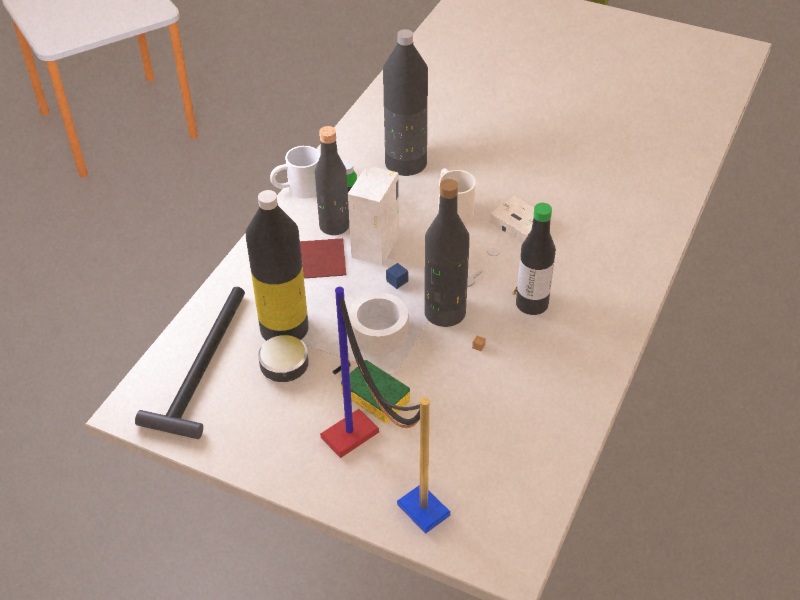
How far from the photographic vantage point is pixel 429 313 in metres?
1.931

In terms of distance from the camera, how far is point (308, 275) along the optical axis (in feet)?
6.648

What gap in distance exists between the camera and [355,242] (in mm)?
2027

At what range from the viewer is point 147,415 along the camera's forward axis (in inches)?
69.77

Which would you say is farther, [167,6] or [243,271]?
[167,6]

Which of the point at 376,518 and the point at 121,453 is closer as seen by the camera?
the point at 376,518

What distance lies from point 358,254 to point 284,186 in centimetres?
24.8

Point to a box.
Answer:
[374, 215]

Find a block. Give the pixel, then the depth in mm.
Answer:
(397, 275), 1987 mm

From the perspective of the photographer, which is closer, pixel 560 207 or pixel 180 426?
pixel 180 426

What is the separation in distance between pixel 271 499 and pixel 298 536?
85.7 cm

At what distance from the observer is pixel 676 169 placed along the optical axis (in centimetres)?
223.6

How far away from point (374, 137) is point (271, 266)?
25.45 inches

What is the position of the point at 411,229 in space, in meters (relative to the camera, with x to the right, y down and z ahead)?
(0.023, -0.139, 2.117)

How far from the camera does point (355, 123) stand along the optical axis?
2.354 m

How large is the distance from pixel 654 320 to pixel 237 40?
8.117 ft

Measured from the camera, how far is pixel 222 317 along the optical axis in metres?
1.924

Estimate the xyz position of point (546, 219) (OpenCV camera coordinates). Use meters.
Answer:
(0.246, -0.135, 1.808)

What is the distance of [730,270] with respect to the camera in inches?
122.17
